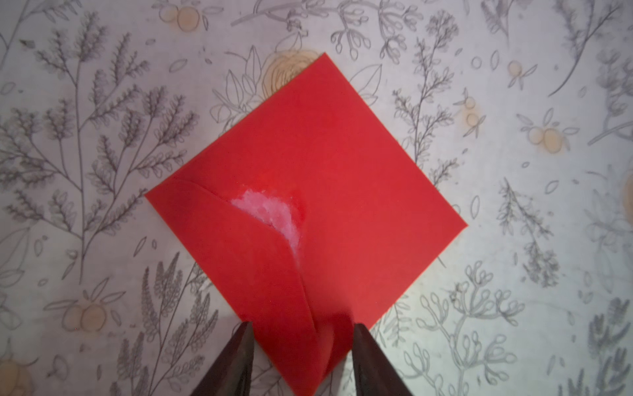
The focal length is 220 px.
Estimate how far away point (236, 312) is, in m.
0.091
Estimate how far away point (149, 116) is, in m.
0.097
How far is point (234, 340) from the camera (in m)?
0.081
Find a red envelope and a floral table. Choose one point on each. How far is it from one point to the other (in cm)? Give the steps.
Red envelope: pixel (342, 164), depth ≈ 10.1 cm
Floral table: pixel (103, 103), depth ≈ 9.6 cm
Gap in the image plane ≈ 10.7 cm
Depth gap = 10.1 - 9.6 = 0.5 cm
Straight-line distance = sqrt(gap in the image plane^2 + depth gap^2) = sqrt(10.7^2 + 0.5^2) = 10.7 cm
